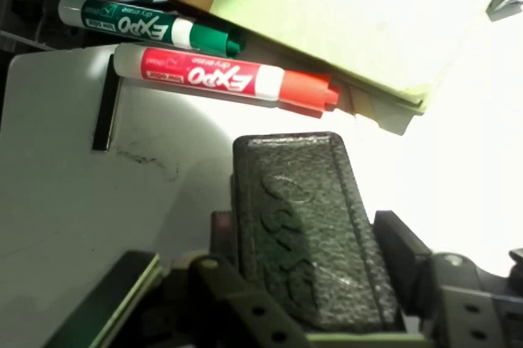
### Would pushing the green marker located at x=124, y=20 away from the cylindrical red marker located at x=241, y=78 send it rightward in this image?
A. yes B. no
B

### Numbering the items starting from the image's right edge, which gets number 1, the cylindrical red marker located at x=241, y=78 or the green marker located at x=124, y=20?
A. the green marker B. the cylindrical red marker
B

